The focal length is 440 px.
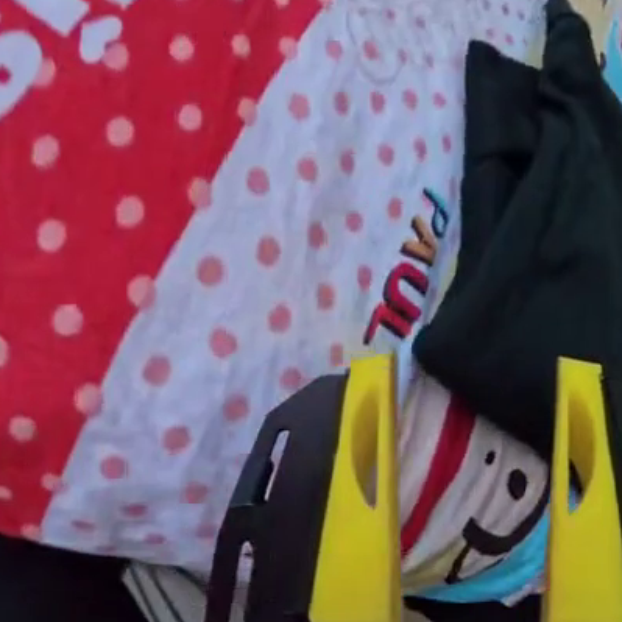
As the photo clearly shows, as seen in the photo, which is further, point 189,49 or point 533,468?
point 533,468

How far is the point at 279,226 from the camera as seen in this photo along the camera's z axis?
0.149 m

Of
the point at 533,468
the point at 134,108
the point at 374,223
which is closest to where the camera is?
the point at 134,108

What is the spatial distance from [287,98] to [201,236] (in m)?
0.057

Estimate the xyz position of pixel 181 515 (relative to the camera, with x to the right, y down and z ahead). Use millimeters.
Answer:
(-49, 68, 146)

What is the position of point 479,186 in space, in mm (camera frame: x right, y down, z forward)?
(77, -62, 198)

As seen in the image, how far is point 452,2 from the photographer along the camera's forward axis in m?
0.201

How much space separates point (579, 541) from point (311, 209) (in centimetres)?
13.1

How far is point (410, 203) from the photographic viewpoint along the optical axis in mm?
184

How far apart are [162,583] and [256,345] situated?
0.135 metres

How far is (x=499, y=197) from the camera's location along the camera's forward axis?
19.8 centimetres

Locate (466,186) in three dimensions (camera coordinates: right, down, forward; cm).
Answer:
(7.2, -6.2, 20.1)

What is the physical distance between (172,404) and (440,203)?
14.0 centimetres

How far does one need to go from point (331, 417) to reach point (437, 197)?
0.131 metres

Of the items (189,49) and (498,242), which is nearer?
(189,49)

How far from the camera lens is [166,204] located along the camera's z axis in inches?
5.04

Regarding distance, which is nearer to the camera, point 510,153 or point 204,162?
point 204,162

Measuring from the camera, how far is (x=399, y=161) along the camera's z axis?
0.180m

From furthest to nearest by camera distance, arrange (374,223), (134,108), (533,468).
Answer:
(533,468), (374,223), (134,108)

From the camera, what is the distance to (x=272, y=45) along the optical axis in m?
0.145

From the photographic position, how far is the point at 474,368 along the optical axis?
18.5cm

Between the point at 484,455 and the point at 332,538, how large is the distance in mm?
174

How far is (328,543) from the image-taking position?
73mm
